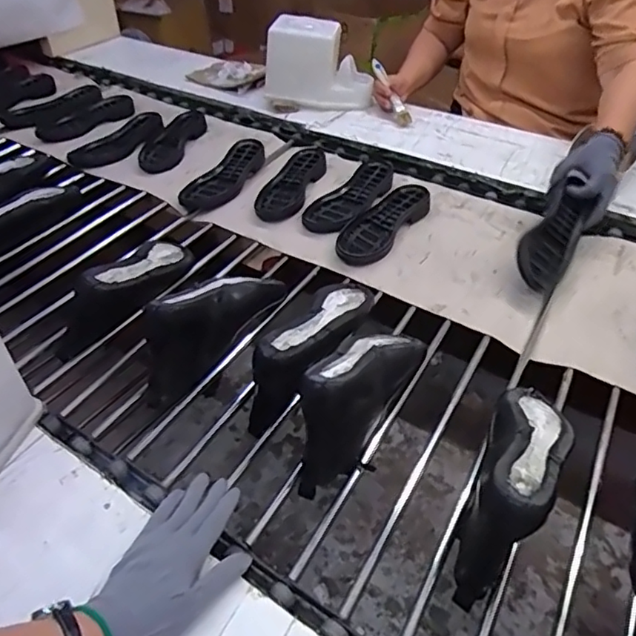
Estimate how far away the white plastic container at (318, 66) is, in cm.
128.1
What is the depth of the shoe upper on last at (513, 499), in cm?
57.9
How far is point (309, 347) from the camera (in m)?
0.690
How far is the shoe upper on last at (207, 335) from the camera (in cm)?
75.5
